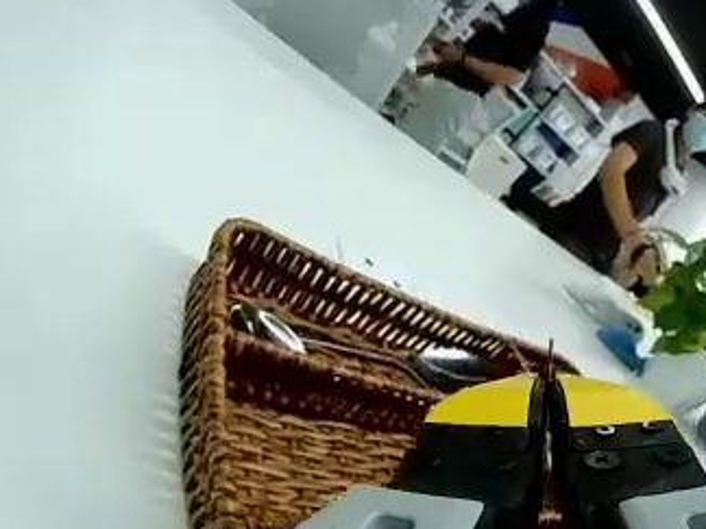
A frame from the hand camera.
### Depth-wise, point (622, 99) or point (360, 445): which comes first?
point (360, 445)

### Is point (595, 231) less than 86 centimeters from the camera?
Nope.

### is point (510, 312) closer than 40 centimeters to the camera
Nope.

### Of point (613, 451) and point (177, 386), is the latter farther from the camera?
Yep.

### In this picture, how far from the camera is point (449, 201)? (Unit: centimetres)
81.2

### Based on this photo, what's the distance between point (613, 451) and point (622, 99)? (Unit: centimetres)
571.1

